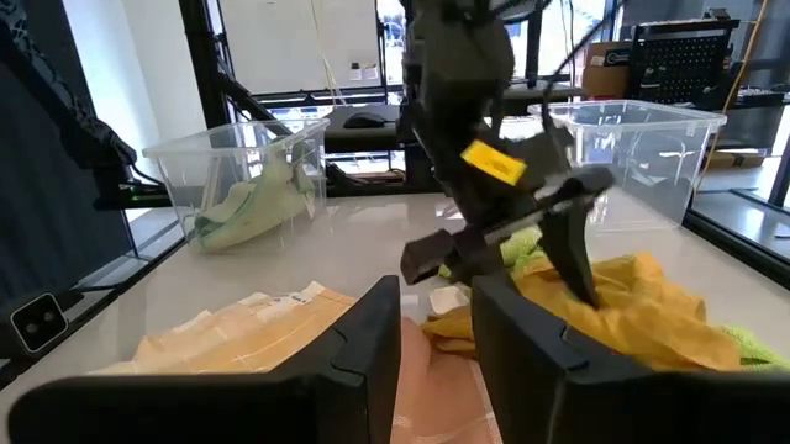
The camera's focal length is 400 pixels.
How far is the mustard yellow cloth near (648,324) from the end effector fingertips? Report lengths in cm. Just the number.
22.3
